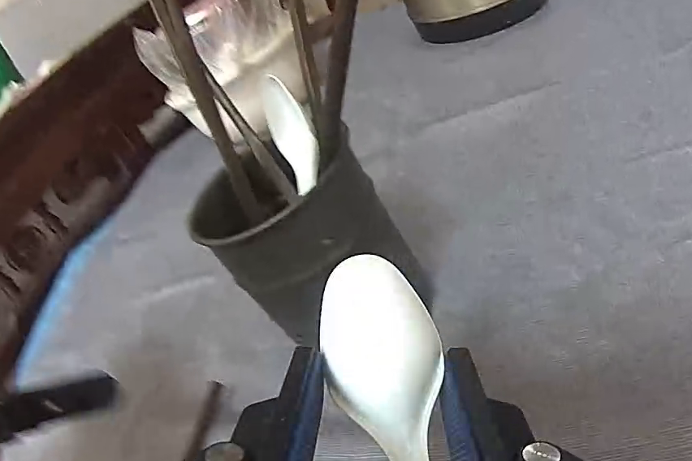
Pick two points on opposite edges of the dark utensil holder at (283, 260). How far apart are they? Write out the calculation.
Real span ≈ 6.6 cm
Edge pixels: (239, 285), (383, 206)
Span in pixels = √((383 − 239)² + (285 − 206)²) = 164 px
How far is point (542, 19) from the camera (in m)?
0.44
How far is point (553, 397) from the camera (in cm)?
18.6
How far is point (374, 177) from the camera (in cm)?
36.5
